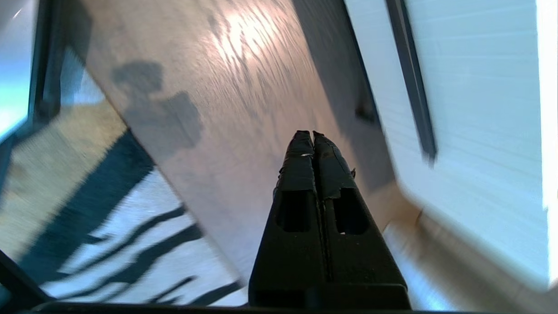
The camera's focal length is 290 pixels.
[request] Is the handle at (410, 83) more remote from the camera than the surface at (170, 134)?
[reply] no
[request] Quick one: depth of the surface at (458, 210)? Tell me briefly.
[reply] Roughly 17.4 inches.
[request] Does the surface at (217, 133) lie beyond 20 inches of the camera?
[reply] yes
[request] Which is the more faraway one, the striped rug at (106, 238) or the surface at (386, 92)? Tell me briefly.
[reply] Probably the striped rug at (106, 238).
